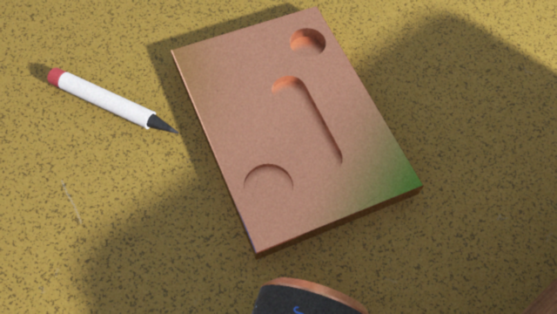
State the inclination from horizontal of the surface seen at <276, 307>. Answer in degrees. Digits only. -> 38
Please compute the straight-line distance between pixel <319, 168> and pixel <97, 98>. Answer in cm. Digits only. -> 13
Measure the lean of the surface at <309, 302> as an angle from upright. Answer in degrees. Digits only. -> 82
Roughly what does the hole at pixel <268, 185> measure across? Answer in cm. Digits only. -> 3
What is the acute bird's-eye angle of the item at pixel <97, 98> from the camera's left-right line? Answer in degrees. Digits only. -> 26
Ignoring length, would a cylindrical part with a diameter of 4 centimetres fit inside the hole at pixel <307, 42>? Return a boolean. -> False
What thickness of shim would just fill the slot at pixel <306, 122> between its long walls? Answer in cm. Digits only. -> 2
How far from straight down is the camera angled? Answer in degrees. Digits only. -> 27
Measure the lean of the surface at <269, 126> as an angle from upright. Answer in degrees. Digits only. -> 90
